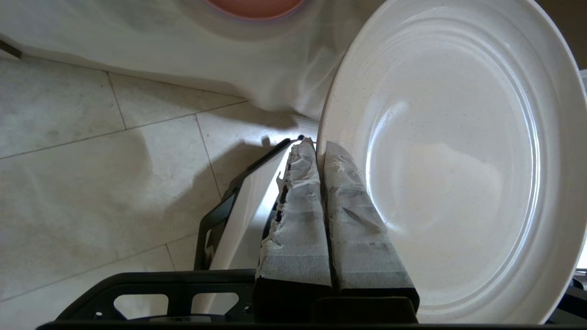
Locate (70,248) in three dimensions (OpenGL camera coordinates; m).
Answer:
(-0.600, -0.214, -0.788)

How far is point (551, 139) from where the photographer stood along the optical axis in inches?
7.39

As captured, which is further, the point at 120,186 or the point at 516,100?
the point at 120,186

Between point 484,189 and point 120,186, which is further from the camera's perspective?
point 120,186

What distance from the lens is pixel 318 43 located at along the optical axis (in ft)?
1.481

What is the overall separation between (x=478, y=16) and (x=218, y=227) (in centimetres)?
63.1

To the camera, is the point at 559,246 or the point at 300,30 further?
the point at 300,30

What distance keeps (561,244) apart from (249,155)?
2.637 ft

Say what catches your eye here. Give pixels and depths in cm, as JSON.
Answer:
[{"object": "plate", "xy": [453, 155], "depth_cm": 17.6}]

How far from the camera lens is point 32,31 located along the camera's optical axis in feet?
1.468

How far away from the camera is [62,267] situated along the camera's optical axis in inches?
30.96

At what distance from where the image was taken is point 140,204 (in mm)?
835

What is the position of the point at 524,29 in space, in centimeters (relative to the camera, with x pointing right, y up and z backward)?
(12.7, 7.7, -16.3)

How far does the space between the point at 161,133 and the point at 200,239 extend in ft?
1.129

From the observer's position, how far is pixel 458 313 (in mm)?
173

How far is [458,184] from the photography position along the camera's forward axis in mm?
178

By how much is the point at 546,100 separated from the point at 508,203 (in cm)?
6.7

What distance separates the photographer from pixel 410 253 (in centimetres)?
17.1
